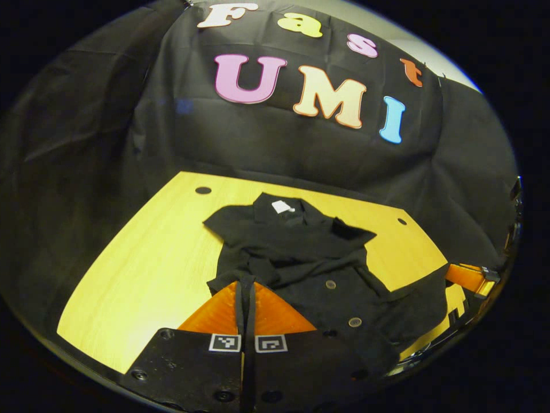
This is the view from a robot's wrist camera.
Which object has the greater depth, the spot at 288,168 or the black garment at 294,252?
the spot at 288,168
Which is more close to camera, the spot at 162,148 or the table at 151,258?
the table at 151,258
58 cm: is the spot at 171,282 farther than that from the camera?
no
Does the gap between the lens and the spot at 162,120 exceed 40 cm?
yes
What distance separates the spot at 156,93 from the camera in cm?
about 56.1 cm
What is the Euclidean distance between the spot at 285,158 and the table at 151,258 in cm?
about 69.6 cm
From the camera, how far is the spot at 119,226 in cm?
about 57.6 cm
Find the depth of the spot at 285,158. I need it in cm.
about 79.3 cm
